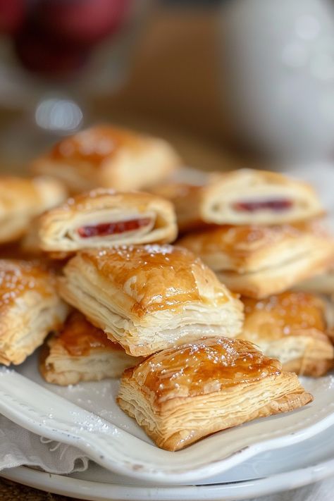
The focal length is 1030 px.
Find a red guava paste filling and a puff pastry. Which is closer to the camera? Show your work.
Red guava paste filling: pixel (112, 227), depth ~ 45.9 cm
Puff pastry: pixel (206, 390), depth ~ 37.8 cm
Depths: 37.8 < 45.9
Closer to the camera: puff pastry
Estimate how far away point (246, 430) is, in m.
0.377
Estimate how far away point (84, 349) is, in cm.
41.9
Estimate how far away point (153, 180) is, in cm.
61.0
